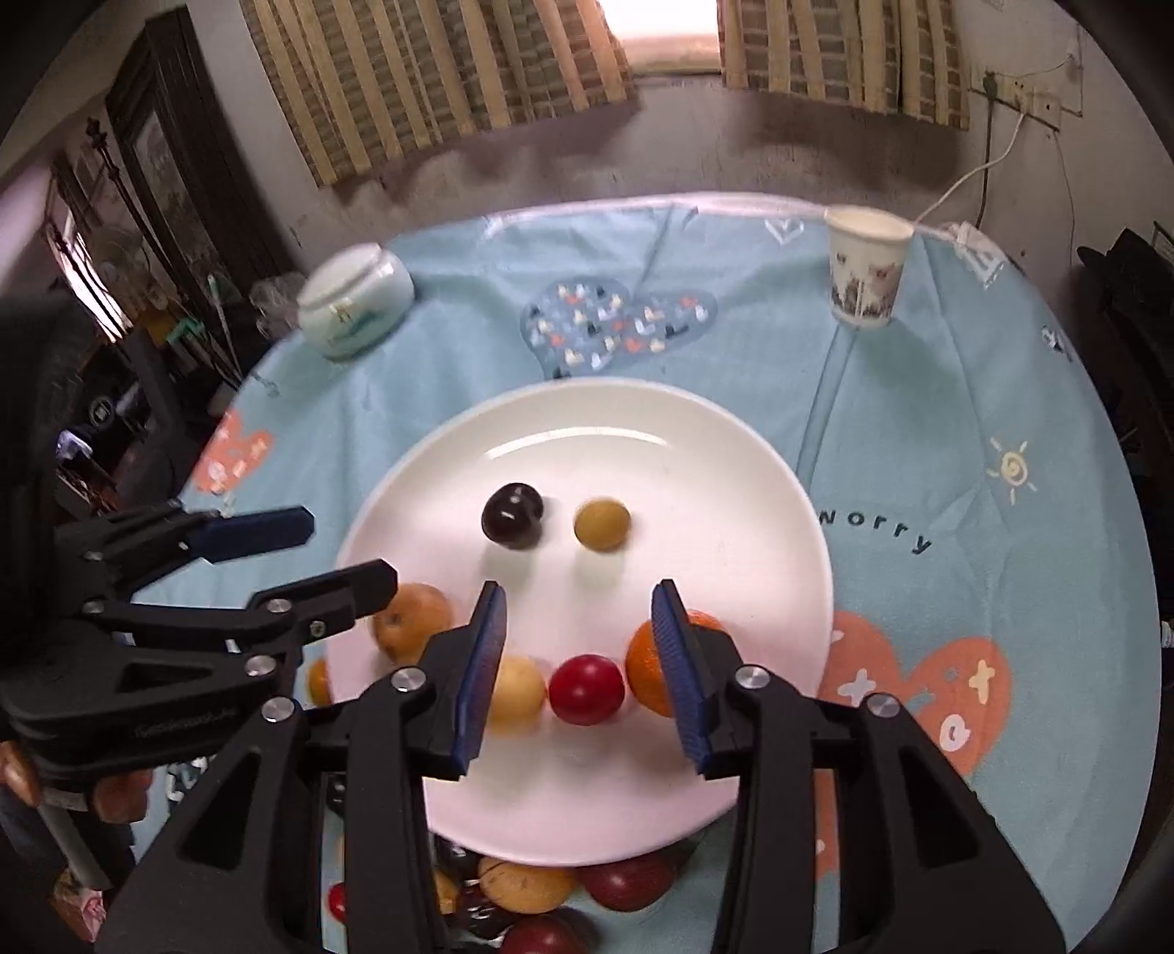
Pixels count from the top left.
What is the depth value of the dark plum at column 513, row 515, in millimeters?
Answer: 228 mm
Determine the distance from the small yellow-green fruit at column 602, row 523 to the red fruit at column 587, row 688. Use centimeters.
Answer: 8.1 cm
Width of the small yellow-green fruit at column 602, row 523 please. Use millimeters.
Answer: 29 mm
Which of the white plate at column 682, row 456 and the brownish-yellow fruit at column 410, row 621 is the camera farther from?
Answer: the white plate
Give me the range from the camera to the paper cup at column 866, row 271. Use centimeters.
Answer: 25.0 cm
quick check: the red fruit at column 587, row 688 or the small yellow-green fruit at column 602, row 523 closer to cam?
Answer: the red fruit
